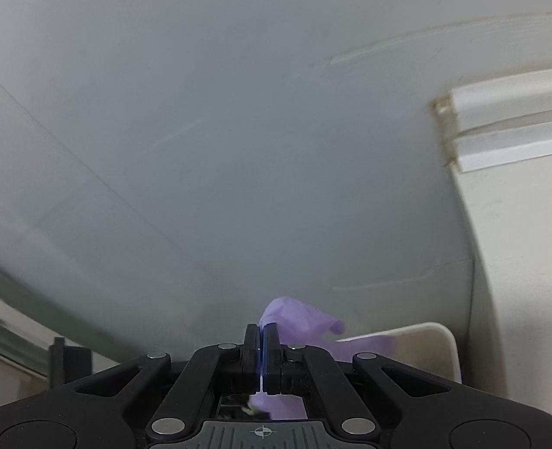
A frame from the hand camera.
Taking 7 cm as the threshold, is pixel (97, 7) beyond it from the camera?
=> yes
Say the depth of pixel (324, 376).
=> 7.9 cm
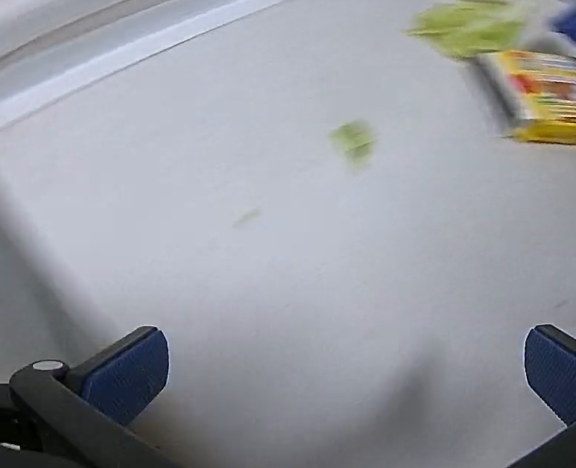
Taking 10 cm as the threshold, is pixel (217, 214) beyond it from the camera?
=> yes
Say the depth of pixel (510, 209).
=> 26.8 cm
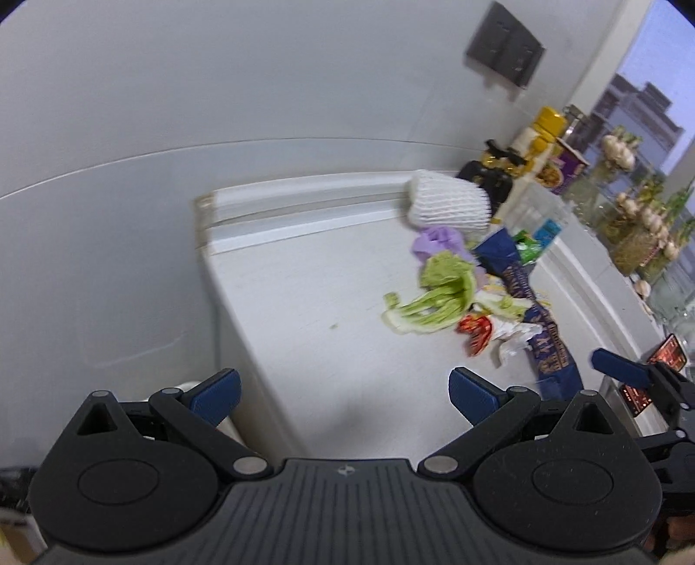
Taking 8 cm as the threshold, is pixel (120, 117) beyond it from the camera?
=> yes
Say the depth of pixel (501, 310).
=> 33.9 cm
